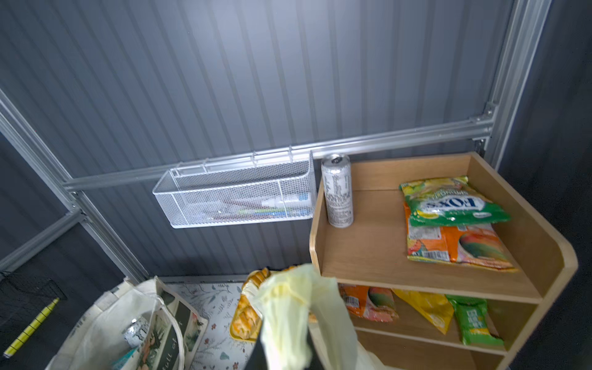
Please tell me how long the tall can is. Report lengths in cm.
15.1
